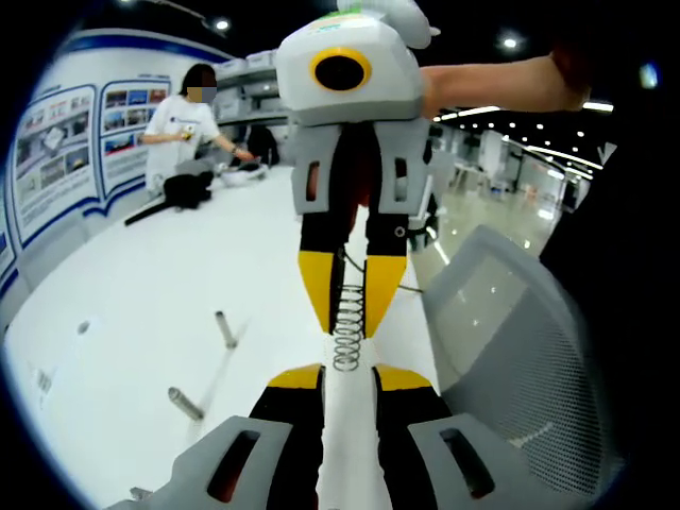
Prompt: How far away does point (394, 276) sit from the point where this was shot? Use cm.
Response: 11.1 cm.

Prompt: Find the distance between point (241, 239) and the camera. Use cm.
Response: Estimated at 50.4 cm.

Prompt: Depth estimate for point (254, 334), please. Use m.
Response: Point (254, 334) sits about 0.275 m away.

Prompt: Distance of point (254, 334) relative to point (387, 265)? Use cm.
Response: Around 23.8 cm.

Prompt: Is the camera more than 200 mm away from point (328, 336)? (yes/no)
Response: yes

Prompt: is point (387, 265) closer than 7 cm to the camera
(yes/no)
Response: no

